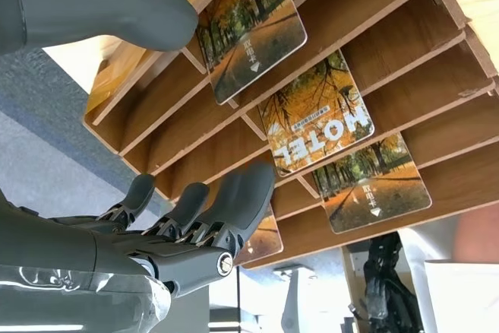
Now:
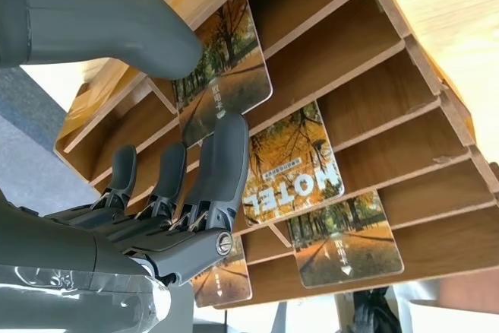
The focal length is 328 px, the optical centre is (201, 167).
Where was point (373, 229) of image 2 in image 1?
[399, 171]
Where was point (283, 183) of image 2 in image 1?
[313, 131]
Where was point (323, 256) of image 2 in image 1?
[351, 202]
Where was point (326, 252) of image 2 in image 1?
[355, 197]
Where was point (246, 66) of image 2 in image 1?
[278, 18]
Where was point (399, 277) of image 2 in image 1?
[428, 214]
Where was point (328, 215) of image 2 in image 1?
[354, 163]
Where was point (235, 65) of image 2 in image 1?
[266, 18]
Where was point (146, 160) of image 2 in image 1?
[172, 128]
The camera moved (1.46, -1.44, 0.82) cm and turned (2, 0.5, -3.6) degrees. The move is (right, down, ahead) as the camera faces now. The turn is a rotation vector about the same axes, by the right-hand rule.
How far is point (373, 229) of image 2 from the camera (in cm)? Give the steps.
Match in image 1: (399, 171)
Lens distortion: small
With the camera's turn undone = (399, 171) rotated by (-2, -0.5, 3.6) degrees = (394, 195)
Disparity in y = 195 - 229 = -34 px
Pixels from centre = 195 - 167 = 28 px
Depth = (focal length · move down - pixels from centre · move ahead) / disparity = (328 · (-1.44) - 28 · 0.82) / (-34) = (-472.32 - 22.96) / (-34) = -495.28 / (-34) = 14.6 cm
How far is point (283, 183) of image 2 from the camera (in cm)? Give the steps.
Match in image 1: (313, 131)
Lens distortion: small
With the camera's turn undone = (313, 131) rotated by (-2, -0.5, 3.6) degrees = (311, 150)
Disparity in y = 150 - 183 = -33 px
Pixels from centre = 150 - 167 = -17 px
Depth = (focal length · move down - pixels from centre · move ahead) / disparity = (328 · (-1.44) - (-17) · 0.82) / (-33) = (-472.32 - (-13.94)) / (-33) = -458.38 / (-33) = 13.9 cm
